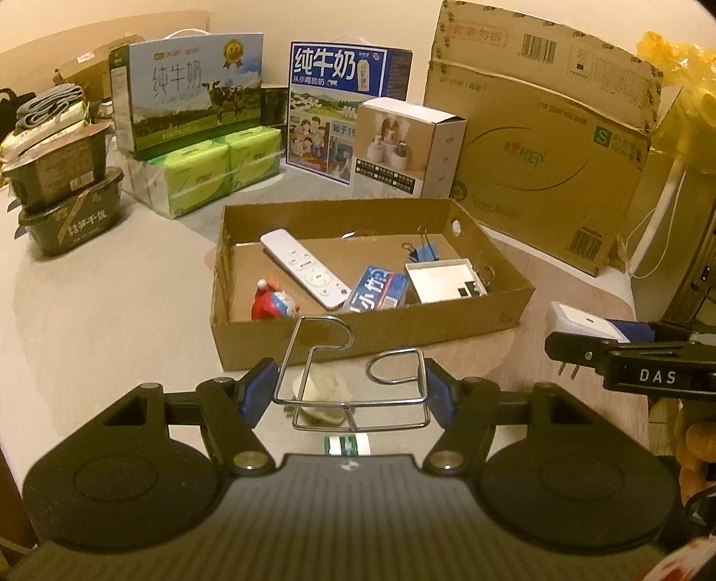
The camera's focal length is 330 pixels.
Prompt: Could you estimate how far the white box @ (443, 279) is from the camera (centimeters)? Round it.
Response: That's 38 cm.

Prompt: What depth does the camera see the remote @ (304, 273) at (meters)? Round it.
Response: About 0.39 m.

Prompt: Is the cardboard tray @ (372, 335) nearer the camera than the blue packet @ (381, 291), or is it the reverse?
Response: Going with the cardboard tray.

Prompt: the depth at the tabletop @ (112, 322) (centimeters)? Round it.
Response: 31 cm from the camera.

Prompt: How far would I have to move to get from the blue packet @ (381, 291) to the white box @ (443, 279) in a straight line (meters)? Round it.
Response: 0.08 m or so.

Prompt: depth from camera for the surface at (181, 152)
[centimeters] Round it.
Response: Looks like 47 cm.

